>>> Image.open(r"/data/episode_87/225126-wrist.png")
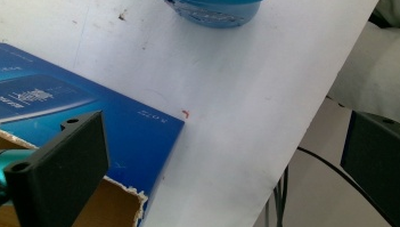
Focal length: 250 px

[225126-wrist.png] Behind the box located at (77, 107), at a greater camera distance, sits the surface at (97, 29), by 73 millimetres.
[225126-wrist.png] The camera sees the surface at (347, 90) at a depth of 407 millimetres.
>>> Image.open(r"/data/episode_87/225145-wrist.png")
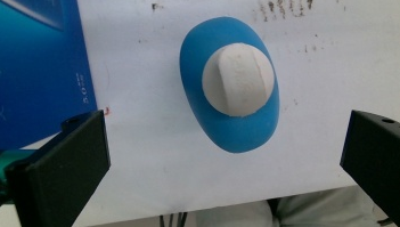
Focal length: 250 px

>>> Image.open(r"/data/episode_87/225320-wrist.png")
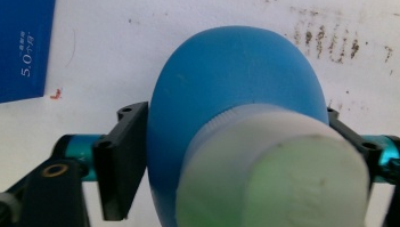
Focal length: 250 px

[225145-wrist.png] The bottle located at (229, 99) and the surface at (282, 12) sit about 229 millimetres from each other.
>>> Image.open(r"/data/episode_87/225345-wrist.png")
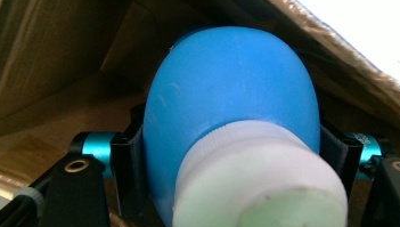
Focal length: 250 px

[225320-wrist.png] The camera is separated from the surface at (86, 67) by 219 millimetres.
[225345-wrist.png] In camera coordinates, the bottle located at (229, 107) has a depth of 75 millimetres.
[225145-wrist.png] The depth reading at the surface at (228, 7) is 286 millimetres.
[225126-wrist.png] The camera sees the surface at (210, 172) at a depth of 331 millimetres.
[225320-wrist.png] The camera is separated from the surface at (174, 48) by 220 millimetres.
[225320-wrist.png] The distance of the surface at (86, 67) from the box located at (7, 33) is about 64 millimetres.
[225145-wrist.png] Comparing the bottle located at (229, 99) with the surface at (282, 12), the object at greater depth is the surface at (282, 12).
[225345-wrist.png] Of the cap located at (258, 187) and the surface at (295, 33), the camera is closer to the cap located at (258, 187).
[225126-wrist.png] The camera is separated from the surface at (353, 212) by 1075 millimetres.
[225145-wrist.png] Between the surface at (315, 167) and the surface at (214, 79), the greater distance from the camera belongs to the surface at (315, 167).
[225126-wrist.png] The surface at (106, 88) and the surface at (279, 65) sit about 211 millimetres from each other.
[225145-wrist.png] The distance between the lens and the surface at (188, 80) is 133 millimetres.
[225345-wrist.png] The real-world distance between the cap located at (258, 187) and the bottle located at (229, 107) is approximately 29 millimetres.
